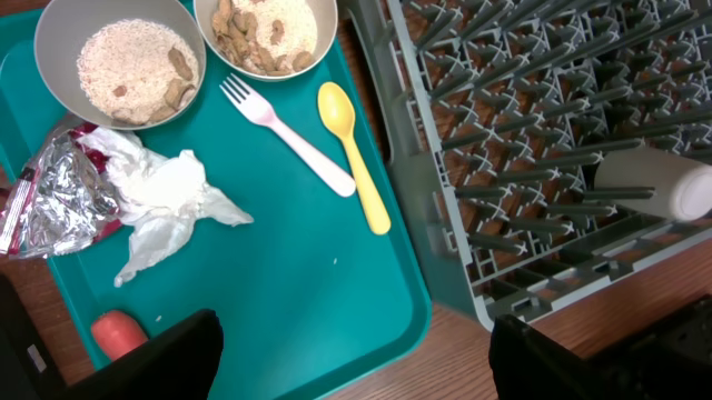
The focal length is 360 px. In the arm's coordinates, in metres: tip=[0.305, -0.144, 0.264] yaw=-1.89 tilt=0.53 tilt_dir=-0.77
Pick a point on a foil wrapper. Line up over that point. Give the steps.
Foil wrapper: pixel (60, 212)
Where the gripper would land: (288, 238)
Gap right in the picture ≈ -0.180 m
Gap up in the picture ≈ 0.026 m
Picture right, in the arm's axes = (cos(yaw), sin(yaw)) = (cos(-1.89), sin(-1.89)) = (-0.314, -0.949)
Picture up, in the arm's axes = (-sin(yaw), cos(yaw)) = (0.949, -0.314)
Move = gap right * picture right + gap up * picture up = -0.180 * (-0.314, -0.949) + 0.026 * (0.949, -0.314) = (0.081, 0.163) m
Target = tip + move = (0.305, -0.144) + (0.081, 0.163) = (0.386, 0.019) m
Length of the move = sqrt(0.081^2 + 0.163^2) = 0.182 m
Lined up already (within 0.02 m)? 0.182 >= 0.02, so no
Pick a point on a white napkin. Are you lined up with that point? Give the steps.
White napkin: pixel (169, 198)
Where the gripper would land: (288, 238)
Gap right in the picture ≈ -0.102 m
Gap up in the picture ≈ 0.038 m
Picture right, in the arm's axes = (cos(yaw), sin(yaw)) = (cos(-1.89), sin(-1.89)) = (-0.314, -0.949)
Picture up, in the arm's axes = (-sin(yaw), cos(yaw)) = (0.949, -0.314)
Move = gap right * picture right + gap up * picture up = -0.102 * (-0.314, -0.949) + 0.038 * (0.949, -0.314) = (0.068, 0.085) m
Target = tip + move = (0.305, -0.144) + (0.068, 0.085) = (0.373, -0.059) m
Length of the move = sqrt(0.068^2 + 0.085^2) = 0.109 m
Lined up (within 0.02 m)? 0.109 >= 0.02, so no
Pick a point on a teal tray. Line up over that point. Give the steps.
Teal tray: pixel (307, 282)
Where the gripper would land: (288, 238)
Gap right in the picture ≈ 0.019 m
Gap up in the picture ≈ -0.044 m
Picture right, in the arm's axes = (cos(yaw), sin(yaw)) = (cos(-1.89), sin(-1.89)) = (-0.314, -0.949)
Picture up, in the arm's axes = (-sin(yaw), cos(yaw)) = (0.949, -0.314)
Move = gap right * picture right + gap up * picture up = 0.019 * (-0.314, -0.949) + (-0.044) * (0.949, -0.314) = (-0.048, -0.004) m
Target = tip + move = (0.305, -0.144) + (-0.048, -0.004) = (0.257, -0.148) m
Length of the move = sqrt((-0.048)^2 + (-0.004)^2) = 0.048 m
Lined up already (within 0.02 m)? 0.048 >= 0.02, so no
